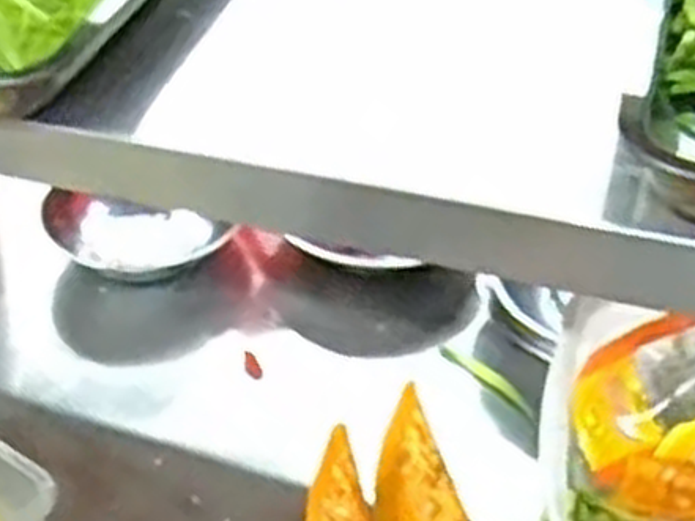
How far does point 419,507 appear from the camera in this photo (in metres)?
0.596

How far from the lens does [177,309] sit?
0.968 m

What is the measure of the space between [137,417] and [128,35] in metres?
0.279

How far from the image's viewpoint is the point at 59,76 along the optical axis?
0.625 m

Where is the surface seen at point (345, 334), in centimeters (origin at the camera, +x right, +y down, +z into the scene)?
(-0.3, 6.0, 97.6)

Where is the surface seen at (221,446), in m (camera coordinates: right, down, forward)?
(-0.088, 0.129, 0.822)

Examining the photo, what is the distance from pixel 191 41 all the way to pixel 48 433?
0.278 m

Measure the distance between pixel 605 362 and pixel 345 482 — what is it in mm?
242

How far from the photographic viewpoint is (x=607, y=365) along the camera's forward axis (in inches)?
30.15

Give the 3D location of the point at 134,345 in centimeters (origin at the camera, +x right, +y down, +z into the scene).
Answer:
(-17.5, 7.0, 96.3)

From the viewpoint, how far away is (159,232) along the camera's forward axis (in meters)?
0.978

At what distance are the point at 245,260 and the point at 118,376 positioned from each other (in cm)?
16.7

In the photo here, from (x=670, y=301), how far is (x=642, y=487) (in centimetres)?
17.5

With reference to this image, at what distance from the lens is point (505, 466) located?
2.821 feet

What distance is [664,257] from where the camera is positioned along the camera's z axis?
0.599m

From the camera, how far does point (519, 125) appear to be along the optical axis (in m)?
0.838

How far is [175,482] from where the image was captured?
0.764m
